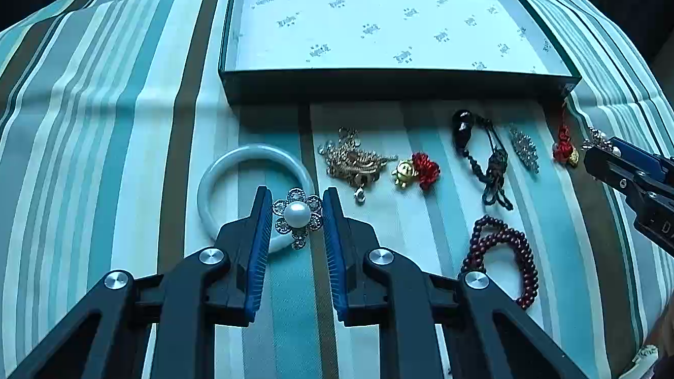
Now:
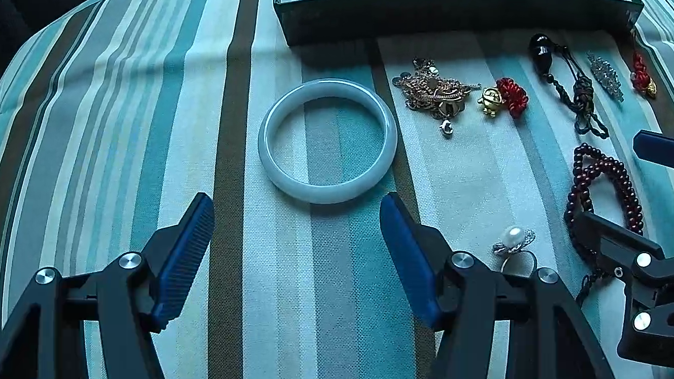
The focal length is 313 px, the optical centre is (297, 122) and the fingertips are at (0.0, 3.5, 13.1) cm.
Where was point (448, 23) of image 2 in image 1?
[377, 95]
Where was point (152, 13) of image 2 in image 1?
[107, 44]
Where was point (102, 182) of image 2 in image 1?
[60, 216]
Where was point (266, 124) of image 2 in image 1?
[205, 181]
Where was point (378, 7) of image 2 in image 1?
[312, 79]
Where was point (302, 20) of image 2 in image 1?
[242, 85]
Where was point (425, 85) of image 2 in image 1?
[345, 157]
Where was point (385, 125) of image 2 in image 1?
[305, 191]
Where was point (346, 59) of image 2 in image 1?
[279, 123]
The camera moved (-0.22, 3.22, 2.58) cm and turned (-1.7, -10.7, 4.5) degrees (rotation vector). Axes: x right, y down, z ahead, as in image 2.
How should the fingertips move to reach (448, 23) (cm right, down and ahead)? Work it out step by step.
Same point in image 1: (377, 95)
Lens distortion: too large to triangulate
Depth by eye ≈ 17.8 cm
Right of the camera ≈ 9.8 cm
Down from the camera ≈ -6.4 cm
Offset = (right, down, depth) - fingertips = (9.8, -6.4, 17.8) - (0.0, 3.5, 13.1) = (9.8, -9.9, 4.7) cm
Between the fingers? no
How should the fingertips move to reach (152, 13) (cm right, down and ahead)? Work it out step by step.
Same point in image 1: (107, 44)
Lens distortion: too large to triangulate
Depth by eye ≈ 26.5 cm
Right of the camera ≈ -14.0 cm
Down from the camera ≈ -10.5 cm
Offset = (right, down, depth) - fingertips = (-14.0, -10.5, 26.5) - (0.0, 3.5, 13.1) = (-14.0, -14.0, 13.4) cm
Between the fingers? no
